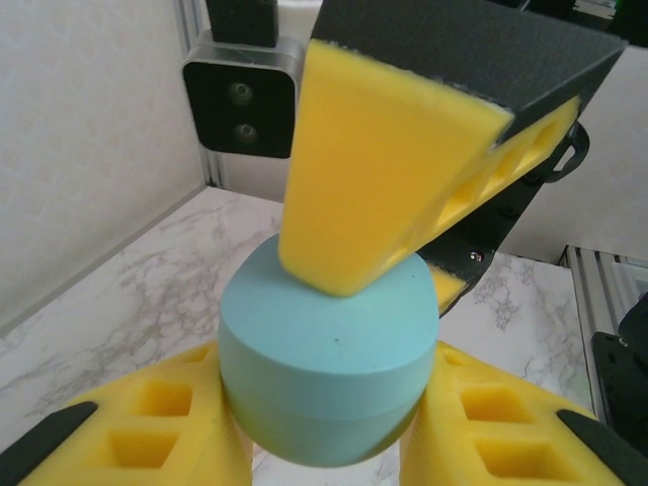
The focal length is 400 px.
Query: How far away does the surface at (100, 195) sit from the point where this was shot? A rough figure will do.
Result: approx. 65 cm
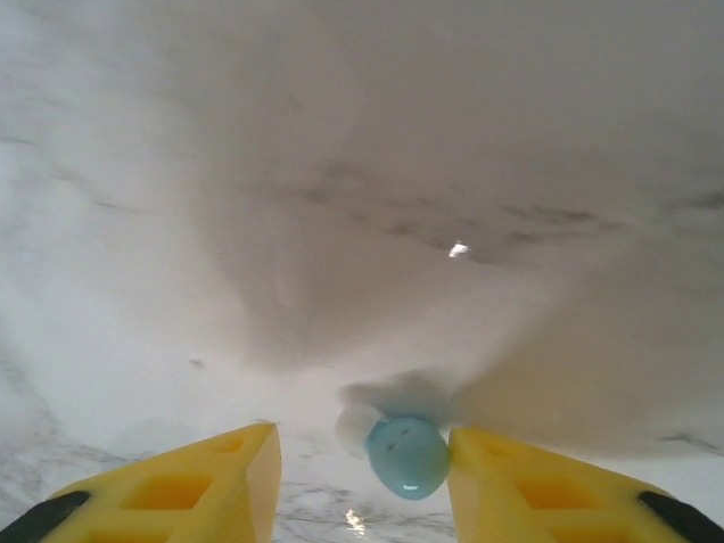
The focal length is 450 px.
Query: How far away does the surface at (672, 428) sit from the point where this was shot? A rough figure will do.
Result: approx. 8 cm
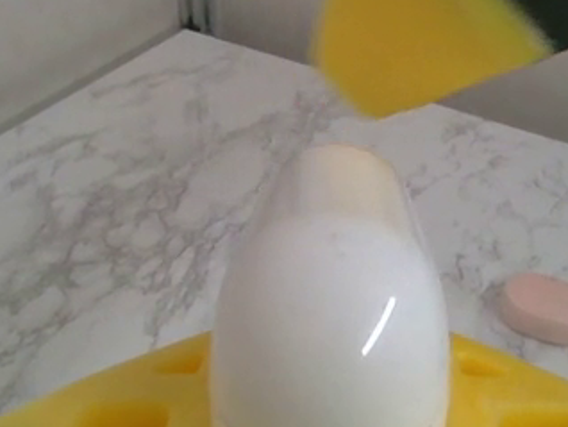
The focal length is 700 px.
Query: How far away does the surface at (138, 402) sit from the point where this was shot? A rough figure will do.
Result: approx. 7 cm
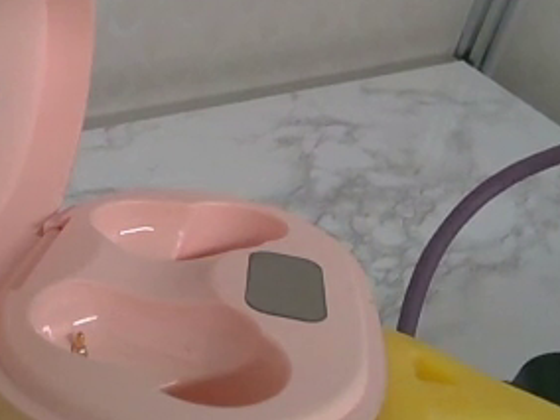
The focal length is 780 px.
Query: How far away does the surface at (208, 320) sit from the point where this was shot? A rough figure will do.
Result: approx. 8 cm
